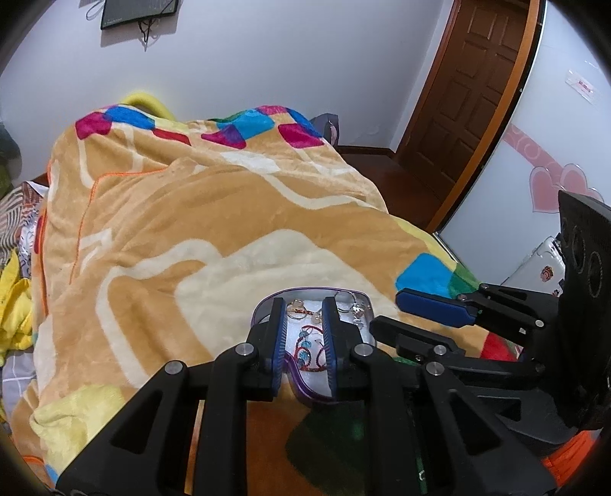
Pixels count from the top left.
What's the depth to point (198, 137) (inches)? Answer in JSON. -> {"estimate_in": 21.1}
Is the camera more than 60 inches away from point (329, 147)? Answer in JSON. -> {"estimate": false}
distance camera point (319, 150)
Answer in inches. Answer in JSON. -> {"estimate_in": 23.7}
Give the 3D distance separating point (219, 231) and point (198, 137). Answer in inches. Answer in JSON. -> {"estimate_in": 18.1}
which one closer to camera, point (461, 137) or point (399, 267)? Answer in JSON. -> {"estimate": "point (399, 267)"}
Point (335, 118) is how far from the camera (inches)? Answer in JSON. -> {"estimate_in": 50.4}
